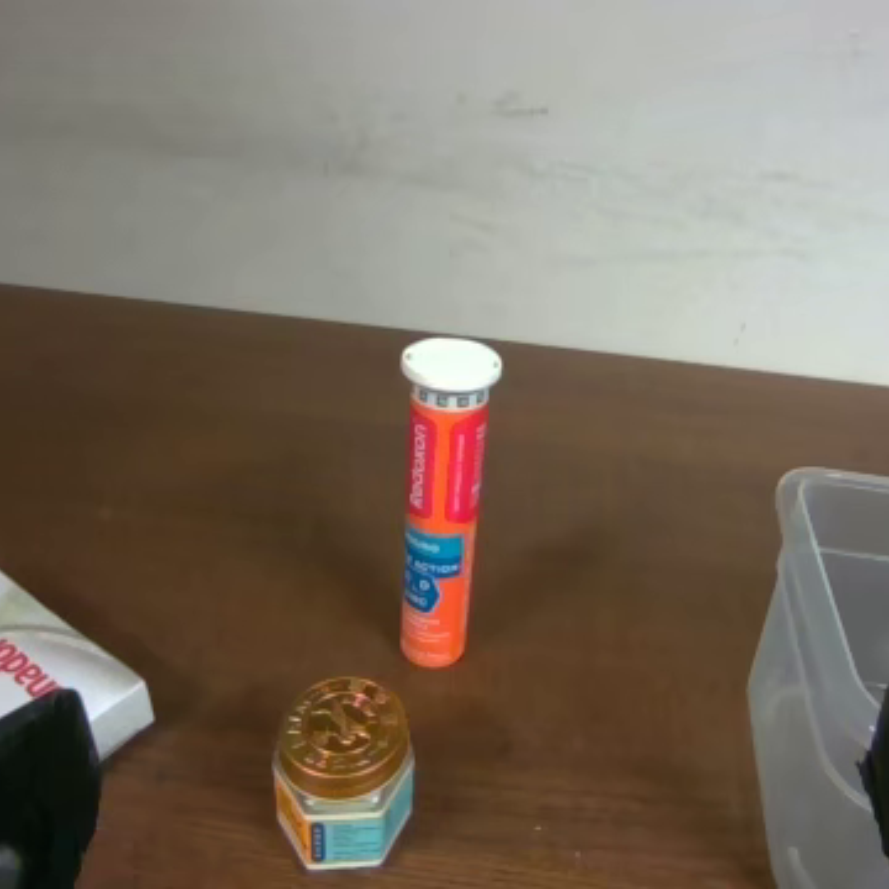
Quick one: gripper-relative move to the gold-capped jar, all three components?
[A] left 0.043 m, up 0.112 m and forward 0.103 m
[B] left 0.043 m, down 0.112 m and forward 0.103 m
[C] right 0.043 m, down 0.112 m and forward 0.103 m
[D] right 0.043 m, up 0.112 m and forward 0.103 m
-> [B] left 0.043 m, down 0.112 m and forward 0.103 m
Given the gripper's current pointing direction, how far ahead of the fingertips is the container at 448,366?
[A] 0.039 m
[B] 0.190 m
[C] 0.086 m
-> [B] 0.190 m
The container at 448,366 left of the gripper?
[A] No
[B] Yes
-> [B] Yes
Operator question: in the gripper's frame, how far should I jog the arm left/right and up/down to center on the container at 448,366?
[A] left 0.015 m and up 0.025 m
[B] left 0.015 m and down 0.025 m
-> [B] left 0.015 m and down 0.025 m
